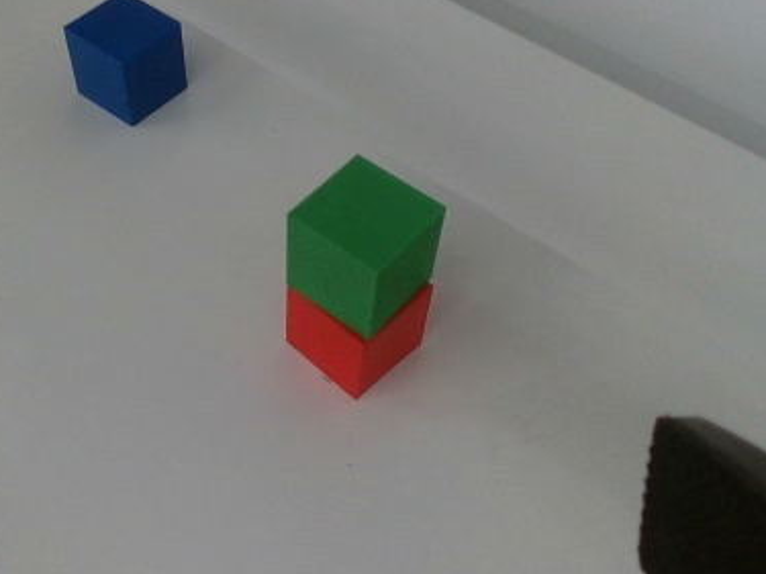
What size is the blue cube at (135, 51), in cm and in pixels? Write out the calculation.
Physical span ≈ 7.7 cm
Opposite edges: (78, 90), (178, 23)
Span in the image = sqrt((178 - 78)^2 + (90 - 23)^2) = 120 px
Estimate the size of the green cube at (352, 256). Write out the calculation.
Physical span ≈ 6.8 cm
Opposite edges: (317, 305), (405, 182)
Span in the image = sqrt((405 - 317)^2 + (305 - 182)^2) = 151 px
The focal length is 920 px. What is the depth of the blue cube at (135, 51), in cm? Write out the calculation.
Distance from the camera = focal length * physical span / span in the image = 920 * 7.7 / 120 = 59.0 cm
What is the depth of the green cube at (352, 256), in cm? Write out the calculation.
Distance from the camera = focal length * physical span / span in the image = 920 * 6.8 / 151 = 41.4 cm
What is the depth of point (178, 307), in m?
0.48
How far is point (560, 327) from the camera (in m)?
0.48
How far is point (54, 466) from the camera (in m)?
0.42
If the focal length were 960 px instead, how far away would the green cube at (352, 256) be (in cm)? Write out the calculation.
Distance from the camera = focal length * physical span / span in the image = 960 * 6.8 / 151 = 43.2 cm
